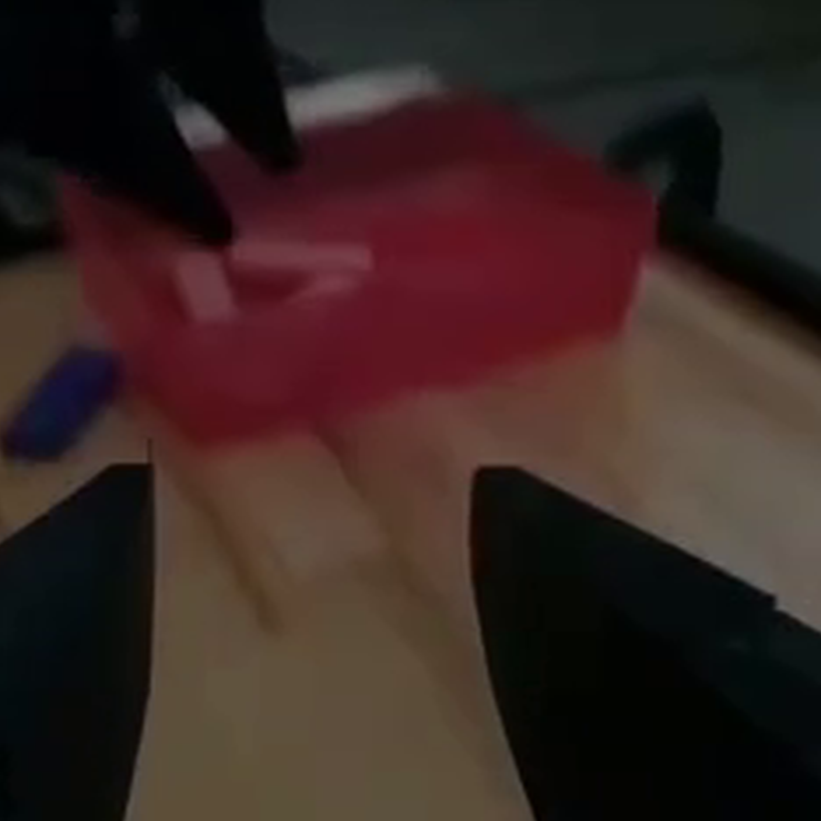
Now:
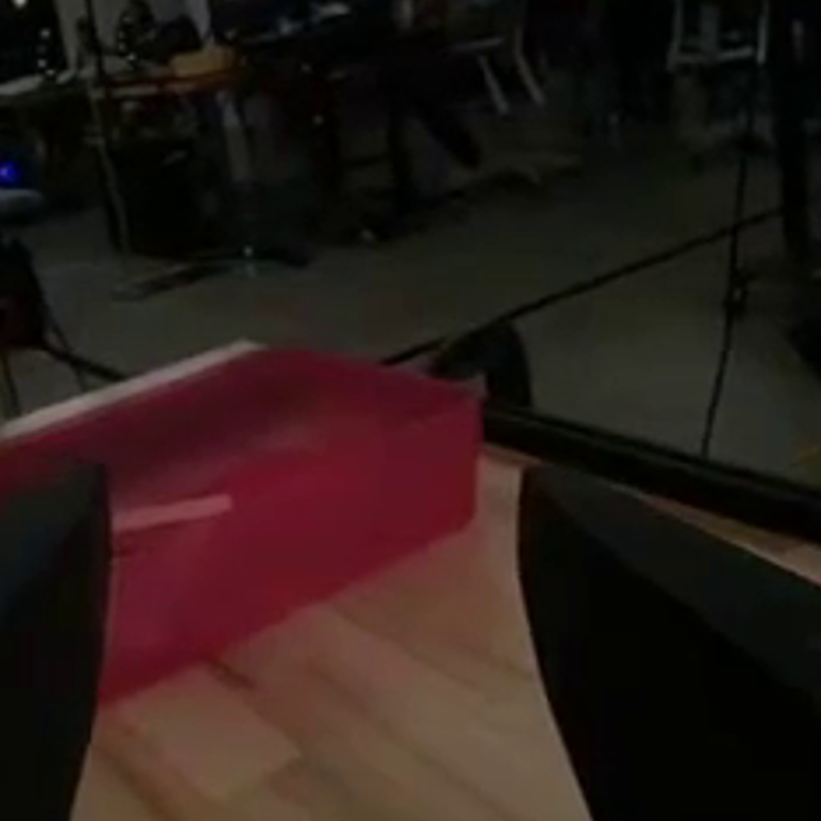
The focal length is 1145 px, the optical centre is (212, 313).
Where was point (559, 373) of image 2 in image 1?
[753, 151]
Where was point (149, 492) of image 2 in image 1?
[288, 229]
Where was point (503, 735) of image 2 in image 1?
hidden
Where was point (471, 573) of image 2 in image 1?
[608, 390]
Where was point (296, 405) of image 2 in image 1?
[461, 162]
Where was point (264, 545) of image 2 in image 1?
[397, 324]
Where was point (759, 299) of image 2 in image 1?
out of view
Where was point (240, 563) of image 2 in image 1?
[368, 337]
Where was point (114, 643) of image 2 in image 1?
[226, 394]
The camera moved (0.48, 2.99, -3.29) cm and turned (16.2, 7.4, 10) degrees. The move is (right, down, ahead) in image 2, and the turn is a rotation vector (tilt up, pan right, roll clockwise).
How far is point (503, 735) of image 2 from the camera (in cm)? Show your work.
In image 1: hidden, so can't triangulate
Estimated depth ≈ 42.0 cm
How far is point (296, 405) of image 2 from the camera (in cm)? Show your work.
In image 1: (461, 162)
Lens distortion: small
Without the rotation = (461, 162) rotated by (-16.2, -7.4, -10) degrees = (308, 459)
Shift in y = 459 − 405 = 54 px
Pixels from centre = 459 − 313 = 146 px
Depth = (focal length × move down − pixels from centre × move ahead) ÷ shift = (1145 × 2.99 − 146 × (-3.29)) ÷ 54 = (3423.55 − (-480.34)) ÷ 54 = 3903.89 ÷ 54 = 72.3 cm
